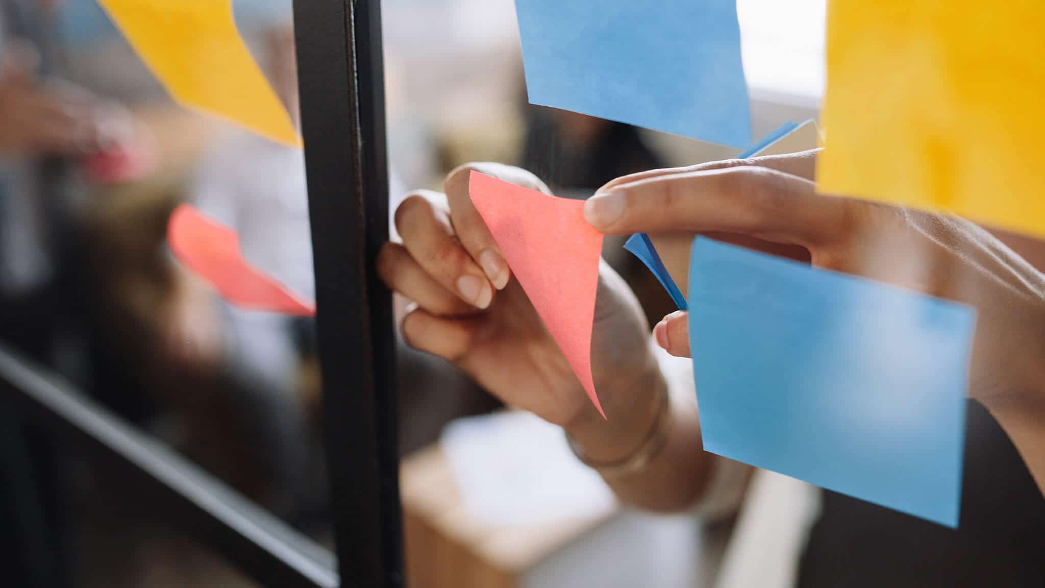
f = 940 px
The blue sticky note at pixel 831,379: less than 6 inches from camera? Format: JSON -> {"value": false}
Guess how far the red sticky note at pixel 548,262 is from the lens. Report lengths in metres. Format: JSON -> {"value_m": 0.269}
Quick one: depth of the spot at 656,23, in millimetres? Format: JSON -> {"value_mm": 248}
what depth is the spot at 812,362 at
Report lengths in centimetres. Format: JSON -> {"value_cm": 23.4}
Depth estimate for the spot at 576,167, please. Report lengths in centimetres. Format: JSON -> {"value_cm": 29.6}
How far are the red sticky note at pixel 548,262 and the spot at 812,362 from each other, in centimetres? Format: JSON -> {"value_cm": 7.8}
